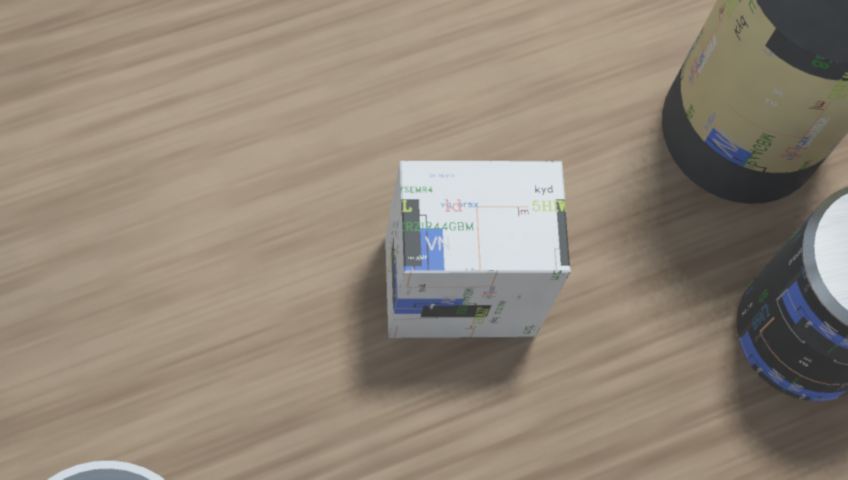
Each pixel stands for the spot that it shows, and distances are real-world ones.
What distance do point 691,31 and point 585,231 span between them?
13.5cm

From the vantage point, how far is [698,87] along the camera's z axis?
0.732 m

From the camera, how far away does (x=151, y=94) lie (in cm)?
77.5

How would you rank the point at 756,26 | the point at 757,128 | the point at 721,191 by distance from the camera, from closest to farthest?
the point at 756,26
the point at 757,128
the point at 721,191

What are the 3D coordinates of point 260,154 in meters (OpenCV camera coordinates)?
(-0.083, -0.044, 0.769)

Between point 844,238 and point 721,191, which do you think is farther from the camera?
point 721,191

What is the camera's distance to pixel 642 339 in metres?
0.752

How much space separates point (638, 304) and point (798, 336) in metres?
0.095

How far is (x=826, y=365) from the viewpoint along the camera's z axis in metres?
0.694

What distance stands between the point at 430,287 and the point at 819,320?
172 mm

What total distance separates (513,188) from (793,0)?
144 mm

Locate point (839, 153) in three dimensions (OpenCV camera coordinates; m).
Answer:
(0.221, -0.046, 0.800)

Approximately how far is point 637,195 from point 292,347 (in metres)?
0.196

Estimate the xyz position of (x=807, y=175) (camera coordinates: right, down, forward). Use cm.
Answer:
(19.6, -3.3, 76.9)

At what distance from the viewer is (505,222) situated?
2.178ft

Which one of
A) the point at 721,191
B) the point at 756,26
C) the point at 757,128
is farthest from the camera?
the point at 721,191

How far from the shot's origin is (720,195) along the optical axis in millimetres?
782

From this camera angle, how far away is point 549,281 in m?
0.670

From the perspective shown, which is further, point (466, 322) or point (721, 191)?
point (721, 191)

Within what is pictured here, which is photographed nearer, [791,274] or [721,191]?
[791,274]

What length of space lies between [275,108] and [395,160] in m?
0.068

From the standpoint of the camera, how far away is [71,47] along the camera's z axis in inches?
30.73

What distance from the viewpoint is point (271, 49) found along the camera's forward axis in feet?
2.595
